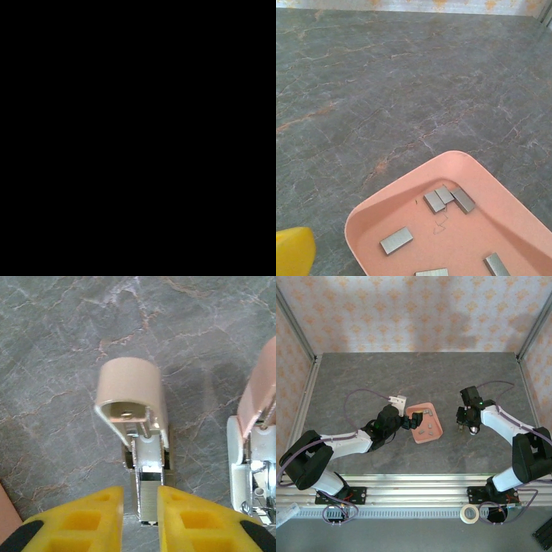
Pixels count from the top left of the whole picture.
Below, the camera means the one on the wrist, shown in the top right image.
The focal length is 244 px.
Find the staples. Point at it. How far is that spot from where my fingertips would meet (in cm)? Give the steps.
Where the fingertips would meet: at (433, 239), depth: about 9.4 cm
Staples: at (396, 240), depth: about 20.3 cm
Forward = object depth - fingertip depth = 20.3 - 9.4 = 10.9 cm
Right of the fingertips: about -2.9 cm
Down from the fingertips: about 4.2 cm
Straight-line distance = sqrt(forward^2 + right^2 + down^2) = sqrt(10.9^2 + (-2.9)^2 + 4.2^2) = 12.0 cm
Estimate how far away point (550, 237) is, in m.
0.20
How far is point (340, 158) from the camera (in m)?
0.25
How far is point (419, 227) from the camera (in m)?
0.22
